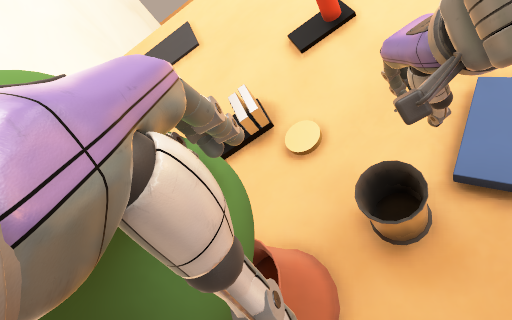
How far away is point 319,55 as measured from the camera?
0.761 m

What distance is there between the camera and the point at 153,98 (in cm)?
10.3

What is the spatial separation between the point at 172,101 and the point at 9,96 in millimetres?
54

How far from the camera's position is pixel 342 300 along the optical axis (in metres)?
0.493

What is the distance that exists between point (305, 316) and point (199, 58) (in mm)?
795

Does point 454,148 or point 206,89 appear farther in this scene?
point 206,89

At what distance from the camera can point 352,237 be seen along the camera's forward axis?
530mm

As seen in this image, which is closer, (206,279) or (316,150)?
(206,279)

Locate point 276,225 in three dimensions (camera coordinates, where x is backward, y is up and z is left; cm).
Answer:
(-60.4, -12.0, -3.7)

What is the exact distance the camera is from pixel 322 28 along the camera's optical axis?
30.74 inches

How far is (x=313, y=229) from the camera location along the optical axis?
56.7 centimetres

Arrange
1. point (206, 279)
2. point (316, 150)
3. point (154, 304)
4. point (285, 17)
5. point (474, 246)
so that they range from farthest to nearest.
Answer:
point (285, 17)
point (316, 150)
point (474, 246)
point (154, 304)
point (206, 279)

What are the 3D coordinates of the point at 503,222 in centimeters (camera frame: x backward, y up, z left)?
(-44.6, -8.4, -33.3)

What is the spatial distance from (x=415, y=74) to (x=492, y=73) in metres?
0.349

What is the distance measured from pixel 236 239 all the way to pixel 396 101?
0.153 metres

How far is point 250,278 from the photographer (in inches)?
4.85

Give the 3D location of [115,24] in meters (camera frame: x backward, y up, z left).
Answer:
(-1.653, 0.677, 0.702)

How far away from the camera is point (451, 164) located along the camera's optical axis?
51.2cm

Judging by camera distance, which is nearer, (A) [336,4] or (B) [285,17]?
(A) [336,4]

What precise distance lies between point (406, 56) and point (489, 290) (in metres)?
0.325

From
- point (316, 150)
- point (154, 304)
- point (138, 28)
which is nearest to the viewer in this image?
point (154, 304)

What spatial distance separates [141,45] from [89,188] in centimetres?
129.3

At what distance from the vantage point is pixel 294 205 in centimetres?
60.6
